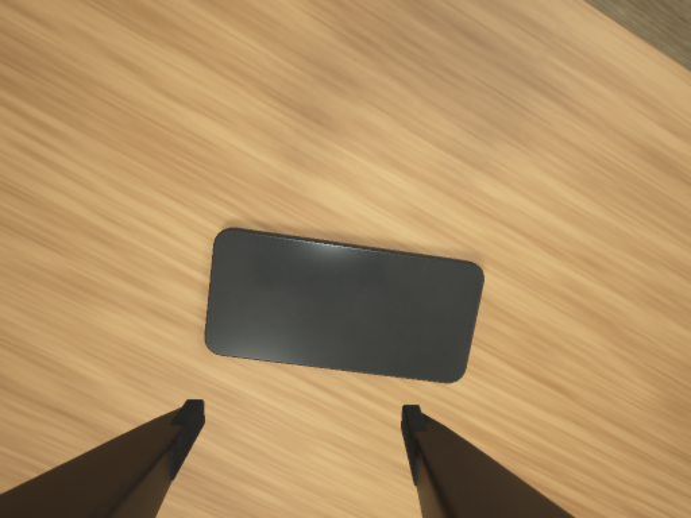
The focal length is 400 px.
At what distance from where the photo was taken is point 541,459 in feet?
0.84

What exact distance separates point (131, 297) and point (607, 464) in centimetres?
31.3

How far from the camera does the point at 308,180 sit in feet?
0.73

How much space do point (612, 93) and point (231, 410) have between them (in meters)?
0.28

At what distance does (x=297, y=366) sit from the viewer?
239 mm

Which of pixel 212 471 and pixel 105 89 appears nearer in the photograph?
pixel 105 89

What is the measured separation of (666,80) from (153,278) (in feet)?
1.01

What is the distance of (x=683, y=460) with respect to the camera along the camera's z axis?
0.850 ft

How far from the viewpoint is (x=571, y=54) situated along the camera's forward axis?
0.711ft

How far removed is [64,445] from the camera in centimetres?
24.2

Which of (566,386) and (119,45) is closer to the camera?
(119,45)

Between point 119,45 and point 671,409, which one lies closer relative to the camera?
point 119,45

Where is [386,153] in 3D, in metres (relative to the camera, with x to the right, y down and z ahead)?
(0.023, -0.059, 0.221)

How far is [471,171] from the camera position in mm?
225

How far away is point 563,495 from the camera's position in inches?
10.23

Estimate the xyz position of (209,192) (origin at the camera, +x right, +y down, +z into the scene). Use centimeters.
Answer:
(-7.5, -3.7, 22.1)

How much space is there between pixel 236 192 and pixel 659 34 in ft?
3.41
